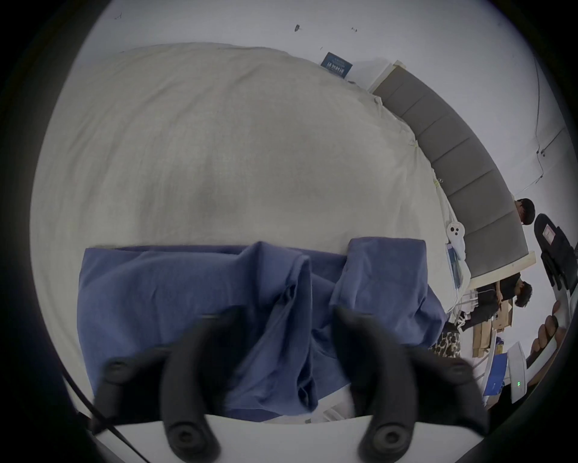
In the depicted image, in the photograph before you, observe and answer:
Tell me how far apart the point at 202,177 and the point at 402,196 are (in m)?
0.380

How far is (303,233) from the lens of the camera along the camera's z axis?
19.2 cm

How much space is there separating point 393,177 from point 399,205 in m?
0.077

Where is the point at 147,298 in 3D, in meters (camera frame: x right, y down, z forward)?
(-0.114, 0.053, 0.099)

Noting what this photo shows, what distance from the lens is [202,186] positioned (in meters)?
0.160

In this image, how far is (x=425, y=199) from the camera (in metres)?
0.386

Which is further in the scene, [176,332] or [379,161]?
[379,161]

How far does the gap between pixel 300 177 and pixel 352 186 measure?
0.099 meters

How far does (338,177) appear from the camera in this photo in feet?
0.826

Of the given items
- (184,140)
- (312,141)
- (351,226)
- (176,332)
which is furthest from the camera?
(312,141)

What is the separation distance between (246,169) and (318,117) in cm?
22.8

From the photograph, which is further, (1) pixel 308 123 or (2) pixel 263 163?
(1) pixel 308 123

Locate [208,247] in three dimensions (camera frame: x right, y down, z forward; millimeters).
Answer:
(-74, 14, 145)

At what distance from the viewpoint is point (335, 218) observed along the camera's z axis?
219mm

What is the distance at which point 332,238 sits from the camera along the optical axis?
0.678 ft

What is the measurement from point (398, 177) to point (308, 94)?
11.93 inches

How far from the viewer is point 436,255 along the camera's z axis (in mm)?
326

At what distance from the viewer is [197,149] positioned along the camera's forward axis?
0.553 feet

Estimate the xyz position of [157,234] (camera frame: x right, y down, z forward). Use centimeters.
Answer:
(-12.1, 0.2, 12.6)

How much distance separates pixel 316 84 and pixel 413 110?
0.543 metres

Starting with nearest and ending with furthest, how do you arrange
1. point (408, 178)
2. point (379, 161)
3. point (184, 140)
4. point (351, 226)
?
point (184, 140) → point (351, 226) → point (379, 161) → point (408, 178)

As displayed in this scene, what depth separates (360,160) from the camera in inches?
11.80

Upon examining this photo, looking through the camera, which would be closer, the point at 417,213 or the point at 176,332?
the point at 176,332
